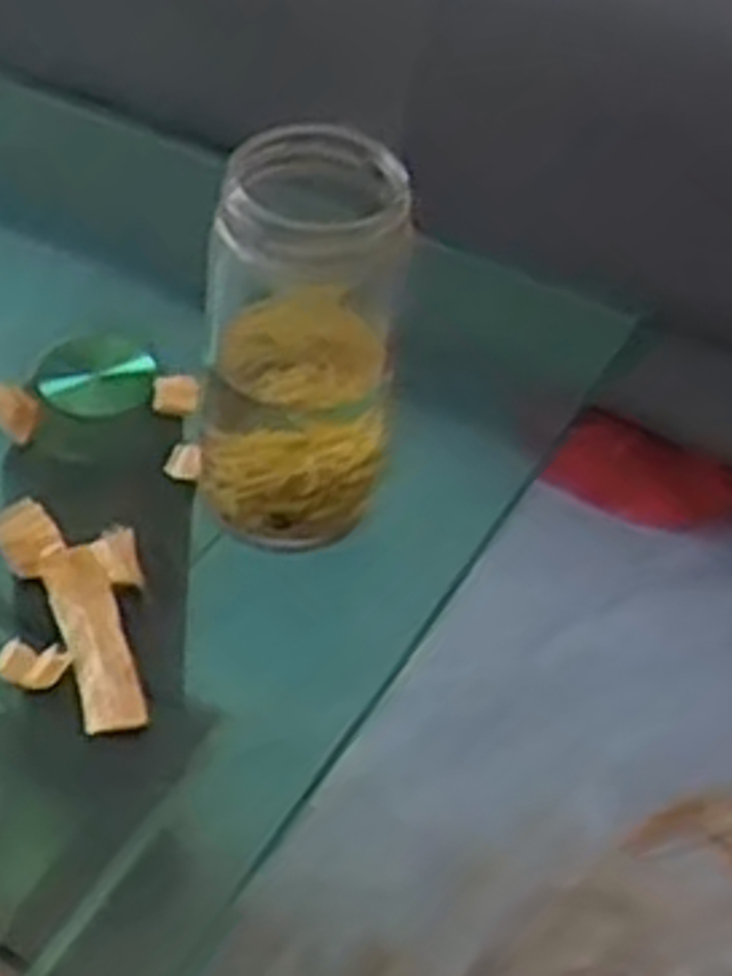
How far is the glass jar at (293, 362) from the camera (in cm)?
57.7
